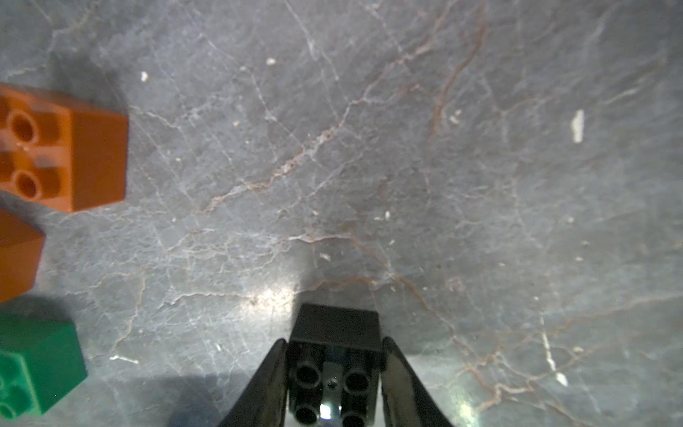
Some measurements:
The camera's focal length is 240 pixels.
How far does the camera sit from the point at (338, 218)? That's 8.9 cm.
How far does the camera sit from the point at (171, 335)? That's 11.1 cm.
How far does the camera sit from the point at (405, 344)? That's 9.8 cm.
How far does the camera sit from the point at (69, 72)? That's 8.7 cm.
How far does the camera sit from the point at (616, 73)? That's 6.9 cm.
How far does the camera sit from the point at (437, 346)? That's 9.7 cm.
